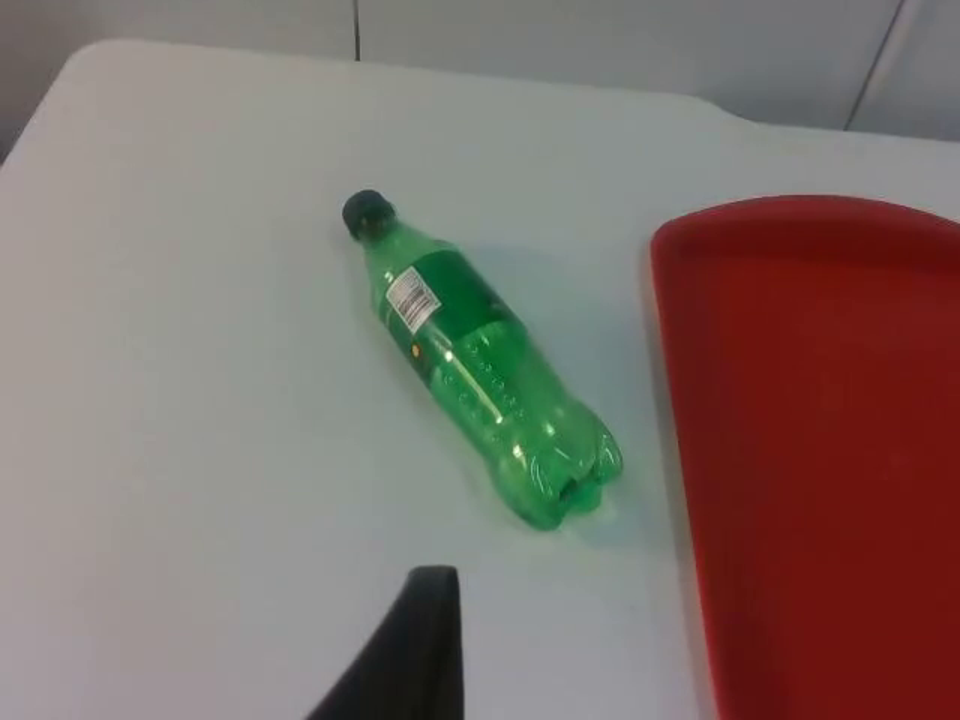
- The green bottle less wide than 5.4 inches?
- yes
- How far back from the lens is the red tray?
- Approximately 23.1 inches.
